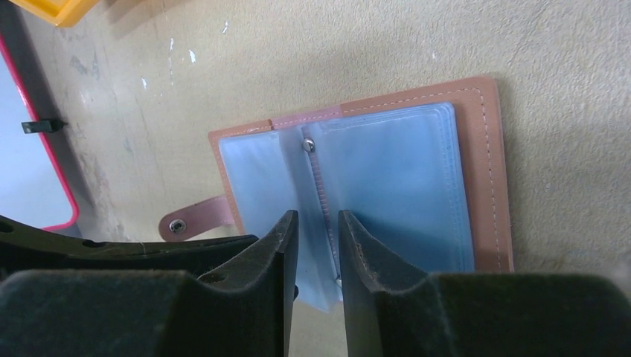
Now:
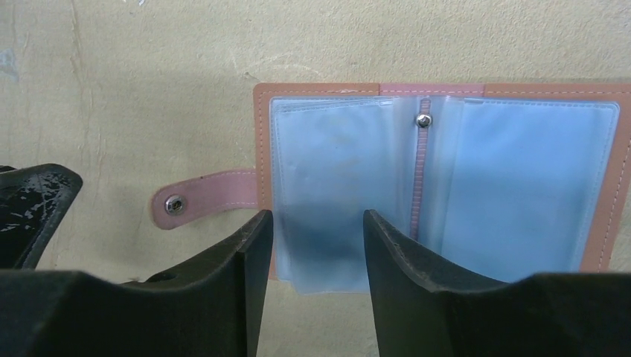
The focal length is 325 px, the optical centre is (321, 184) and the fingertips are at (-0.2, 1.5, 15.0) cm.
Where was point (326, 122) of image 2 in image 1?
[248, 155]
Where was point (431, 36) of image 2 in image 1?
[312, 74]
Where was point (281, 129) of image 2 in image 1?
[228, 163]
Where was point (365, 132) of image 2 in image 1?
[269, 160]
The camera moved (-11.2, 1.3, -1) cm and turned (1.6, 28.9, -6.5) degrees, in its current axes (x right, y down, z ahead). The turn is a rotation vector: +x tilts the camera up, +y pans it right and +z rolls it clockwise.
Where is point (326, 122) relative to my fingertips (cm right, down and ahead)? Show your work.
Same point in image 1: (248, 155)
Lens distortion: small
Corrected for the turn = (248, 155) rotated by (-1.6, -28.9, 6.5) degrees = (39, 135)
Shift in x = 39 − 326 = -287 px
Pixels from centre = 39 − 321 = -282 px
Depth = (focal length × move right − pixels from centre × move ahead) / shift = (325 × (-11.2) − (-282) × (-1)) / (-287) = (-3640 − 282) / (-287) = -3922 / (-287) = 13.7 cm
Right of the camera = (x − centre x) × depth / focal length = (326 − 321) × 13.7 / 325 = 0.2 cm
Down from the camera = (y − centre y) × depth / focal length = (122 − 184) × 13.7 / 325 = -2.6 cm
Offset = (right, down, depth) − fingertips = (0.2, -2.6, 13.7) − (-0.2, 1.5, 15.0) = (0.4, -4.1, -1.3) cm
Is that point where the fingertips would close? no
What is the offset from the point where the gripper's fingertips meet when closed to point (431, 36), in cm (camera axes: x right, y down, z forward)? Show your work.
Same point in image 1: (312, 74)
Lens distortion: small
Corrected for the turn = (312, 74) rotated by (-1.6, -28.9, 6.5) degrees = (146, 58)
Shift in x = 146 − 431 = -285 px
Pixels from centre = 146 − 321 = -175 px
Depth = (focal length × move right − pixels from centre × move ahead) / shift = (325 × (-11.2) − (-175) × (-1)) / (-285) = (-3640 − 175) / (-285) = -3815 / (-285) = 13.4 cm
Right of the camera = (x − centre x) × depth / focal length = (431 − 321) × 13.4 / 325 = 4.5 cm
Down from the camera = (y − centre y) × depth / focal length = (36 − 184) × 13.4 / 325 = -6.1 cm
Offset = (right, down, depth) − fingertips = (4.5, -6.1, 13.4) − (-0.2, 1.5, 15.0) = (4.7, -7.6, -1.6) cm
Is that point where the fingertips would close? no
